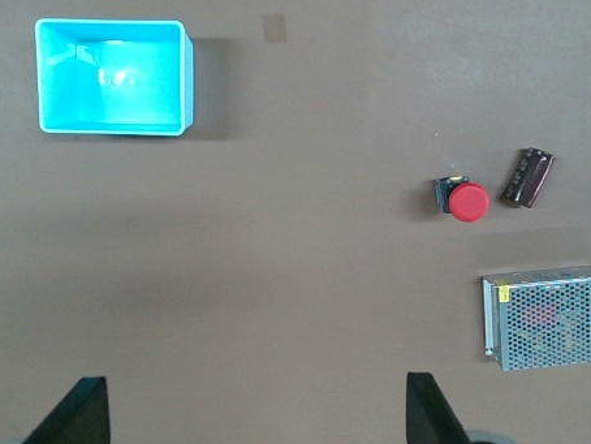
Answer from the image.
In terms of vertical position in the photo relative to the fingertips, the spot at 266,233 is further up.
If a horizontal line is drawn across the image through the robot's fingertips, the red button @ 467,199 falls above it.
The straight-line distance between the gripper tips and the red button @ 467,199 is 14.9 in.
